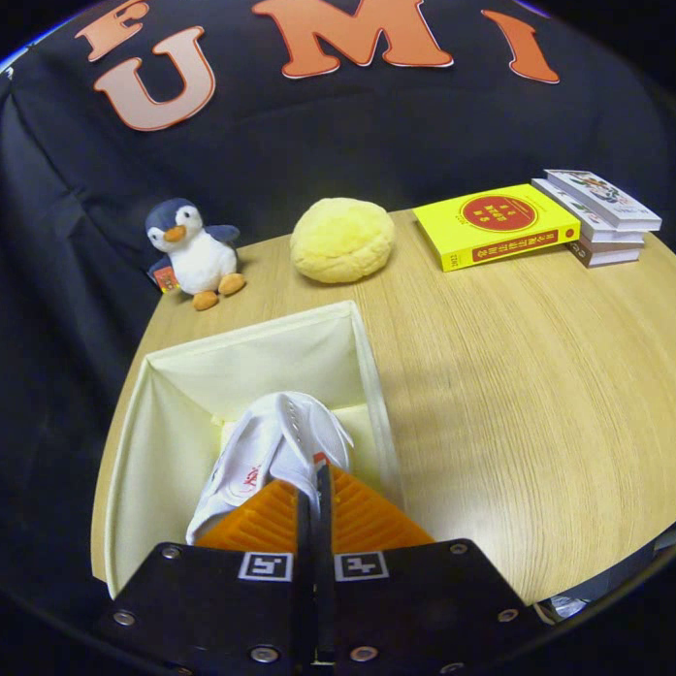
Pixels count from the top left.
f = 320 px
Which way should the camera turn, right or left, for the yellow book at 495,225 to still be visible after whatever is at the centre of the current view has left the frame? Answer: Right.
In a 1x2 grid whose cells are indexed by increasing x, which cell contains the plush penguin at 193,252, column 0 or column 1? Answer: Column 0.
If you tore the picture into two strips with a vertical tear separating the plush penguin at 193,252 from the yellow book at 495,225, which strip would the plush penguin at 193,252 be on, the left or right strip? Answer: Left.
